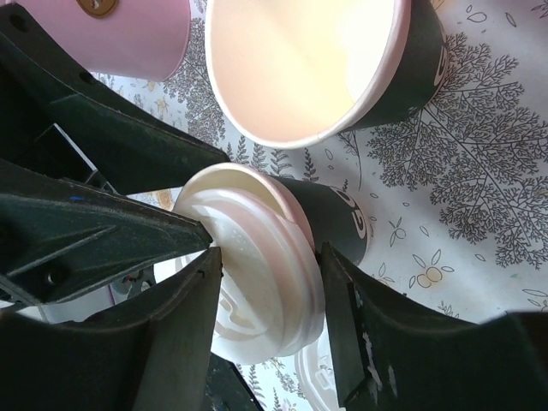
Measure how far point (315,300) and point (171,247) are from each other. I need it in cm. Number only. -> 6.2
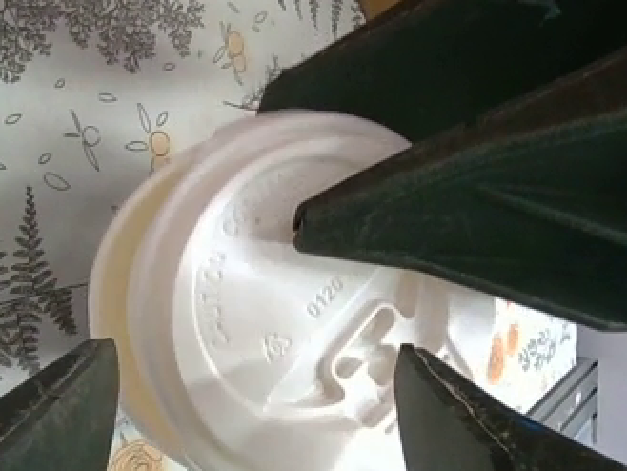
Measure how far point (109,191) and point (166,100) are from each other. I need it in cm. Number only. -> 4.4
